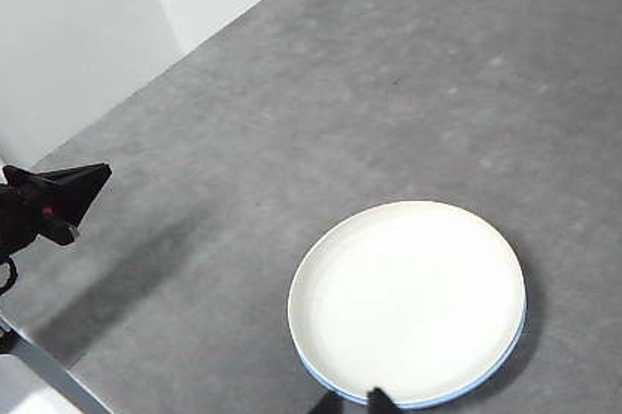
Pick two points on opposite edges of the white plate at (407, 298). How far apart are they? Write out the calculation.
Real span ≈ 20.2 cm
Opposite edges: (288, 304), (524, 304)
Span in the image = 524 - 288 = 236 px
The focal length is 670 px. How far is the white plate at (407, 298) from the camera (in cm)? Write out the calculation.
Distance = focal length × real span / span in the image = 670 × 20.2 / 236 = 57.3 cm
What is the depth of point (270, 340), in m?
0.605
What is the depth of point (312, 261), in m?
0.627
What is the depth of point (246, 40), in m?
0.948
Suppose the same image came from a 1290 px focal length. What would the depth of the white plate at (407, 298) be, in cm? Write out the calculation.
Distance = focal length × real span / span in the image = 1290 × 20.2 / 236 = 110.4 cm
